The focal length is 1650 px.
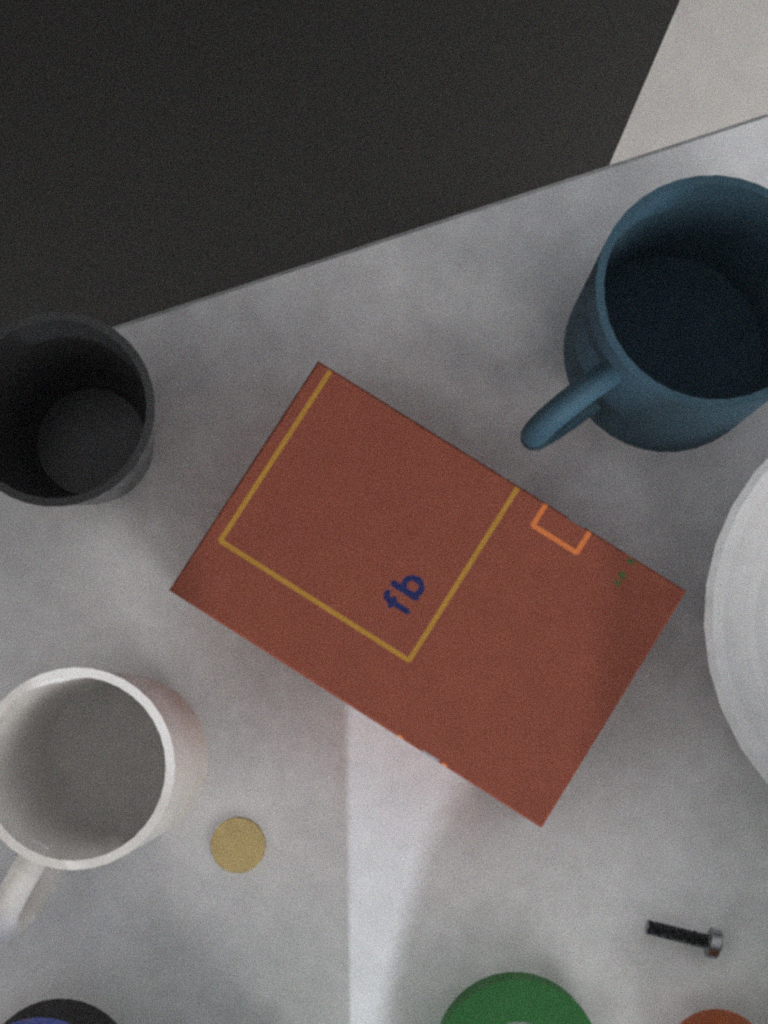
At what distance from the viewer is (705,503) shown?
0.661 m

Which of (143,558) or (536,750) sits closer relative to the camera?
(536,750)

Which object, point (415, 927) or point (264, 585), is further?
point (415, 927)

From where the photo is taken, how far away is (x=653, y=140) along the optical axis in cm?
162.5

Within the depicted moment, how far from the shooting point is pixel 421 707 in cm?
58.7

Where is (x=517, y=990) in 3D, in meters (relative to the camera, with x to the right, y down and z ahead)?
(0.050, 0.180, 0.619)

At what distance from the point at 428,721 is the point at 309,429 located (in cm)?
11.4

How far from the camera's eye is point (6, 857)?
0.643 m

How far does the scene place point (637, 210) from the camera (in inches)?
22.59

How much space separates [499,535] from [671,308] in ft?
0.451

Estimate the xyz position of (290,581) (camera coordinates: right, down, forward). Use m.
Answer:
(-0.034, 0.025, 0.592)

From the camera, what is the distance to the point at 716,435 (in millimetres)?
641

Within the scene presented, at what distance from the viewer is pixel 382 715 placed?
0.587 m

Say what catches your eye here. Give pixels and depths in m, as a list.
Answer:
- bolt [688, 937]: 0.633 m

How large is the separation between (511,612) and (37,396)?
0.205m

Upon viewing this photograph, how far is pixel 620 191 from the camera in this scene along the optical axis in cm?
67.6

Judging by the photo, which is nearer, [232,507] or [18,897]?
[18,897]

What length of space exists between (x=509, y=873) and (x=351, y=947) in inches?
2.67
